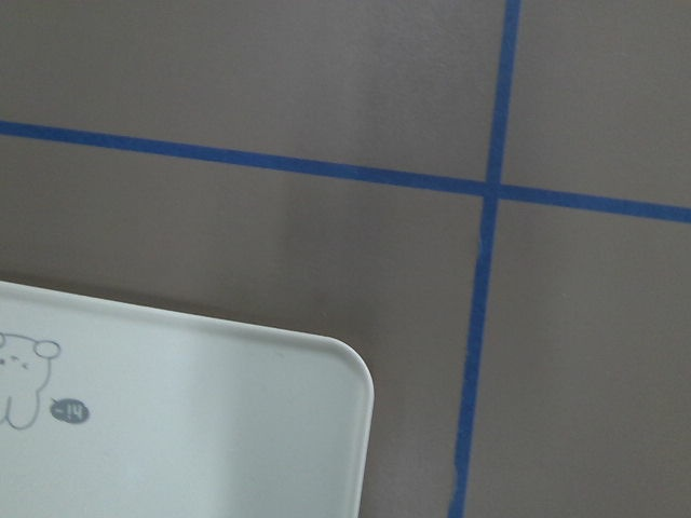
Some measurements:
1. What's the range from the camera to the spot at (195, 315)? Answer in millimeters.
339 mm
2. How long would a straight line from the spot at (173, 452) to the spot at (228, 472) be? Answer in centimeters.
4.0 cm
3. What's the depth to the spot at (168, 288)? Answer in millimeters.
346 mm
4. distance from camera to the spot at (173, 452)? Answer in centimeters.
33.5 cm
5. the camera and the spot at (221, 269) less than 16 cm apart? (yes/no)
no
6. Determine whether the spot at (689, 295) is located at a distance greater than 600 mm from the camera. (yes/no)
no
